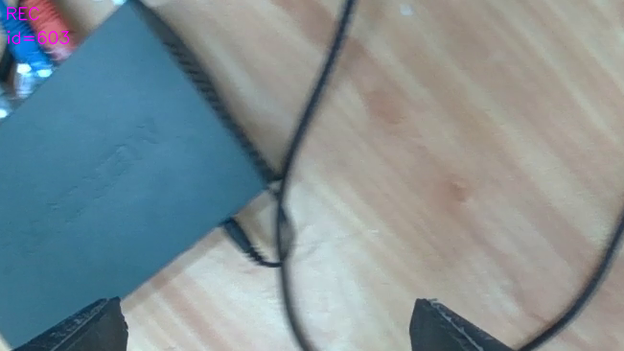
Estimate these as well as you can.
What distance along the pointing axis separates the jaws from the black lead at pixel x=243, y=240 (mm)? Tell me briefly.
Roughly 101 millimeters.
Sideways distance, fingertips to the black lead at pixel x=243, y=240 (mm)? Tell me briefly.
That's 11 millimeters left.
